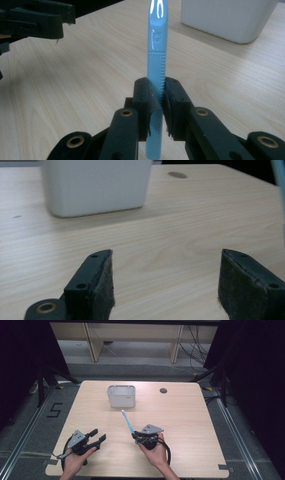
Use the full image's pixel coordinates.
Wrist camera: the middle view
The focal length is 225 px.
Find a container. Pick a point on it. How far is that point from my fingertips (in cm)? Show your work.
Where the fingertips would meet: at (167, 264), depth ~ 11.4 cm
Container: at (95, 169), depth ~ 27.3 cm
Ahead = object depth - fingertip depth = 27.3 - 11.4 = 15.9 cm
Right of the fingertips ~ -7.5 cm
Down from the fingertips ~ -10.5 cm
Distance = sqrt(ahead**2 + right**2 + down**2) = sqrt(15.9**2 + (-7.5)**2 + (-10.5)**2) = 20.5 cm
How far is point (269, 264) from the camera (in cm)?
28.0
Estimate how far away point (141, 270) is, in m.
0.232
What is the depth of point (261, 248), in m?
0.311
